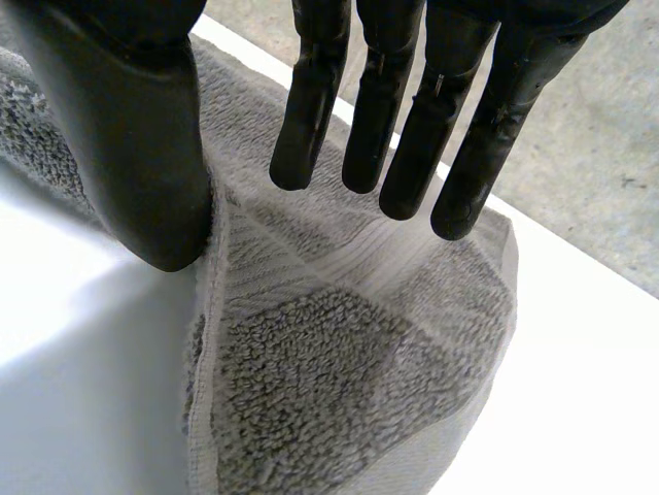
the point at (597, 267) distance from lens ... 55 cm
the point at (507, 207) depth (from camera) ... 58 cm
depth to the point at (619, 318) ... 47 cm
